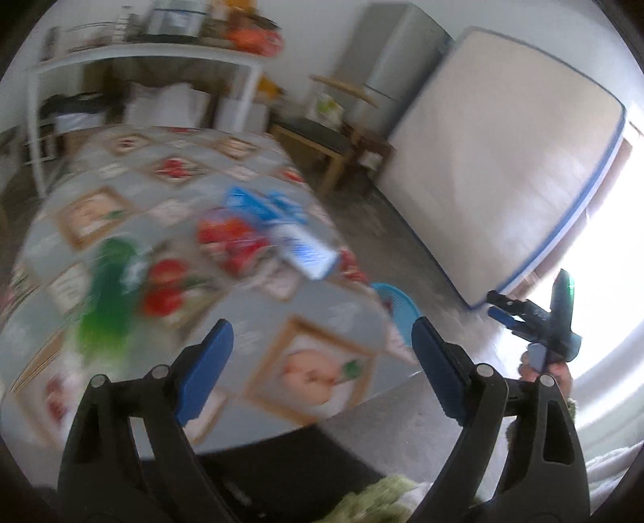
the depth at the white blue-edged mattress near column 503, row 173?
~1154 mm
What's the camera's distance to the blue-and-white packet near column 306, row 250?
~347 mm
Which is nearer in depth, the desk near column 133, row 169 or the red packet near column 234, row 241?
The red packet
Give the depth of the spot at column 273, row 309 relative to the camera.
~305 mm
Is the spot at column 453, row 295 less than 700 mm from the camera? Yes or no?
No
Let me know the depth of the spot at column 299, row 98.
~2073 mm
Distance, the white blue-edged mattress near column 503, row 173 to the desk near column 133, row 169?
~1717 mm
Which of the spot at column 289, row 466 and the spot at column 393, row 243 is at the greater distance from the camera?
The spot at column 393, row 243
